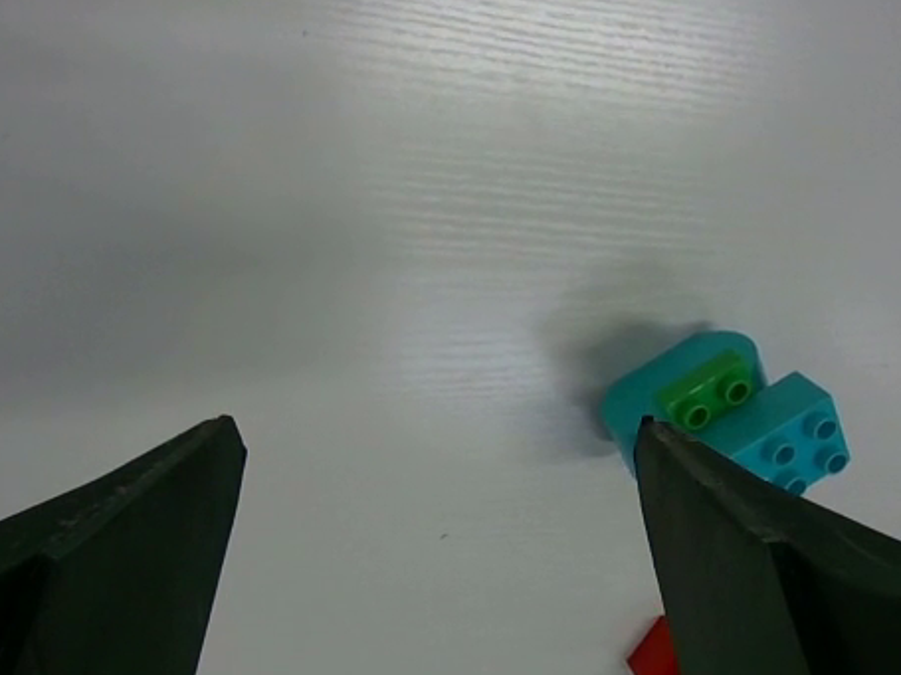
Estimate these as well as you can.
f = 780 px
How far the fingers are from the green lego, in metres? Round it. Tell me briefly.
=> My estimate: 0.14 m.
